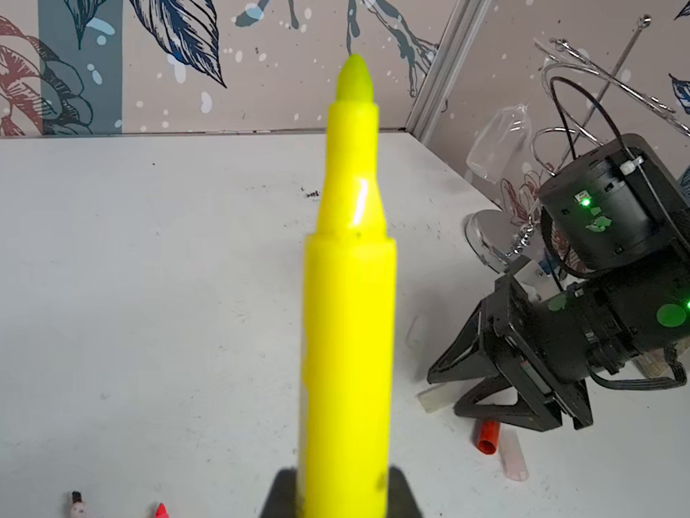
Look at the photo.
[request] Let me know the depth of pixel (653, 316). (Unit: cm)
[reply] 29.9 cm.
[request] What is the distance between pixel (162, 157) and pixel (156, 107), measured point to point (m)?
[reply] 0.097 m.
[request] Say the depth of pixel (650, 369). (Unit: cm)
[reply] 33.3 cm.
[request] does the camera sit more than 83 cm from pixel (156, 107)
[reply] No.
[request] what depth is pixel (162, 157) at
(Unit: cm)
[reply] 54.3 cm.
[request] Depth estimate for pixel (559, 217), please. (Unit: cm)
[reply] 30.9 cm.
